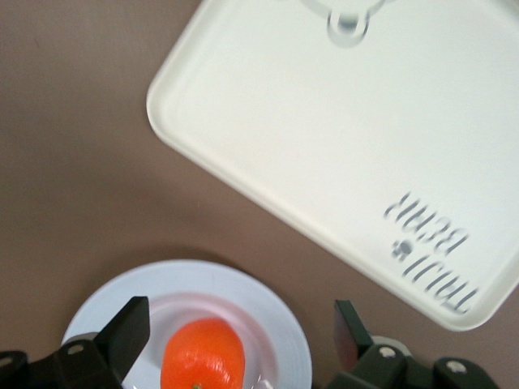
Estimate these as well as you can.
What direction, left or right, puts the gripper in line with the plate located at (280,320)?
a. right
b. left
a

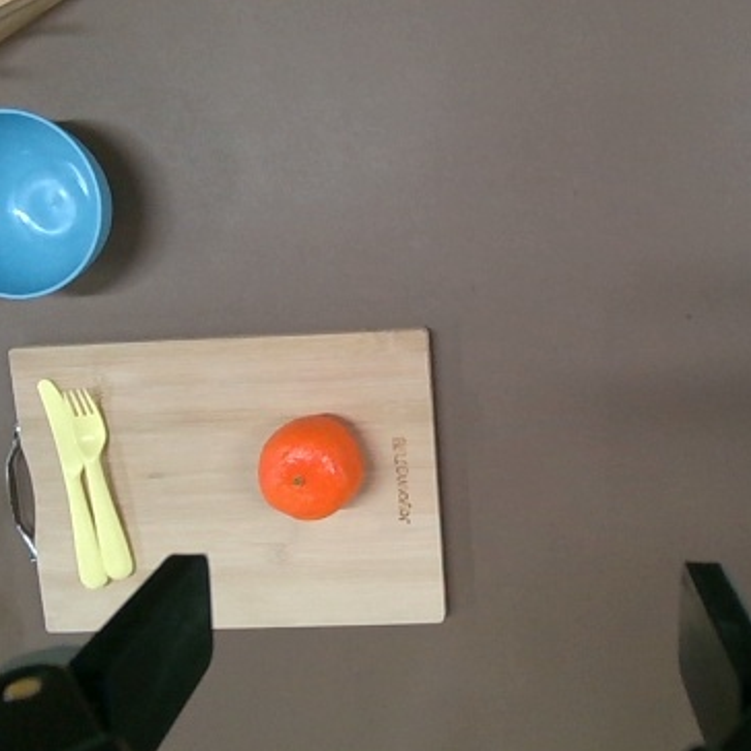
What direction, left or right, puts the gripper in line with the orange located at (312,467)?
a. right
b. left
b

